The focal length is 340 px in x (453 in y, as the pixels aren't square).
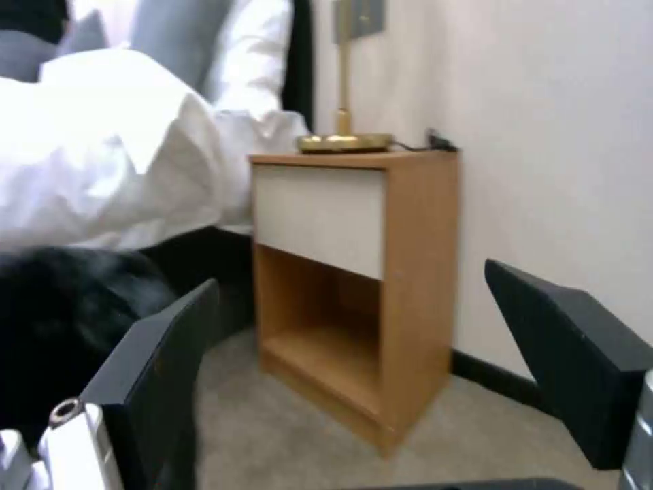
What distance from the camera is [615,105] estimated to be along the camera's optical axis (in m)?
0.593

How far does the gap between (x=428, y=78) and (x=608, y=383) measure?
32.86 inches

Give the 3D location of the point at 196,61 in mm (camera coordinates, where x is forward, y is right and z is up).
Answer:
(884, -340, 358)

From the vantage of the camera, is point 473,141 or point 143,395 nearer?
point 143,395

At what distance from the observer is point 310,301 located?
0.990m

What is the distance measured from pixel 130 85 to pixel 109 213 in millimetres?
184

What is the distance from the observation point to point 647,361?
0.233 ft

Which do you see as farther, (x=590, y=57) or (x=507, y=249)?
(x=507, y=249)

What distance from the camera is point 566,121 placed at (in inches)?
25.31

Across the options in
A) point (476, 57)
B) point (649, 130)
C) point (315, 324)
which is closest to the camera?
point (649, 130)

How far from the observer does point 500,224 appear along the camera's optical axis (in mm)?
750

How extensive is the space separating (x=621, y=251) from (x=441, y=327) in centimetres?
35.1

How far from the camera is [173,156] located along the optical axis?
0.663m

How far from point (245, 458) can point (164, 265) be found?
357 mm

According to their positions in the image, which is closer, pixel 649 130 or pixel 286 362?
pixel 649 130

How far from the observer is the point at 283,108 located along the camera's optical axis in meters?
1.019

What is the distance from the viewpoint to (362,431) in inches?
27.23

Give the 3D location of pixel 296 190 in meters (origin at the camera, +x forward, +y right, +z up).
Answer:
(0.699, -0.060, 0.079)

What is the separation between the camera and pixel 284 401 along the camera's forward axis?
0.800 meters

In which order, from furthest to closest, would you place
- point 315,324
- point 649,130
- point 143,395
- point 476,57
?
point 315,324, point 476,57, point 649,130, point 143,395

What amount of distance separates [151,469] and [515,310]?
111mm

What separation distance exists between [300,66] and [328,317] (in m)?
0.581

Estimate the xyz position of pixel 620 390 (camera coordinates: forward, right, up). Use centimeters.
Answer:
(7.1, 6.3, -2.4)
